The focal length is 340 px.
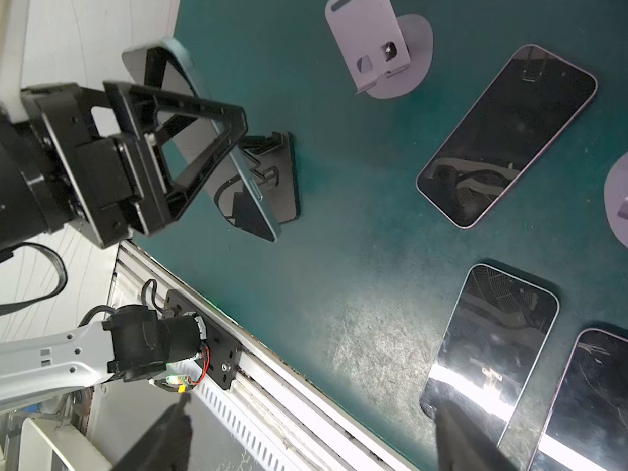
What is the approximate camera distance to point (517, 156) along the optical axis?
292mm

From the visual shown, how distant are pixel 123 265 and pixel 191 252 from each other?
0.25m

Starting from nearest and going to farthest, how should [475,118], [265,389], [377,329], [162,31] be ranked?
1. [475,118]
2. [377,329]
3. [265,389]
4. [162,31]

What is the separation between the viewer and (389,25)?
30.2 centimetres

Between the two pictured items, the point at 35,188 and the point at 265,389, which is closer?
the point at 35,188

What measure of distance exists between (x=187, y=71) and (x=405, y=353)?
0.996ft

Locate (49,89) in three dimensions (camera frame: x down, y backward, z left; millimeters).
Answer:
(-59, -144, 114)

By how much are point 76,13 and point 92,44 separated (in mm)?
45

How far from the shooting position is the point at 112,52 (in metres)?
0.62

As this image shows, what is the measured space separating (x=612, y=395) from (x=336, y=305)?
9.59 inches

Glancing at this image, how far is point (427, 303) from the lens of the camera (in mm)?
339

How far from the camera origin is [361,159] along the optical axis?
390 millimetres

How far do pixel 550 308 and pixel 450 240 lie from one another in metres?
0.09

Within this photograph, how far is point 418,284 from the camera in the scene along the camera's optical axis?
345 mm

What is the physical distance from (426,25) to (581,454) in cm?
37.9

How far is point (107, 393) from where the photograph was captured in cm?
73.8

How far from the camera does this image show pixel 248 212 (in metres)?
0.25

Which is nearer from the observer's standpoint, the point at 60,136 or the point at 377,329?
the point at 60,136

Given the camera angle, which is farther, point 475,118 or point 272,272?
point 272,272

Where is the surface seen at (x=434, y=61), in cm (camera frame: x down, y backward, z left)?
(-16.7, -34.4, -12.2)

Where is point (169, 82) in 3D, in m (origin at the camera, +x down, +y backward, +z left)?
(-0.090, -0.210, 0.090)

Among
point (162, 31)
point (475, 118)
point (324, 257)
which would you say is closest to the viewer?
point (475, 118)

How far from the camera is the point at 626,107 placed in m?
0.26
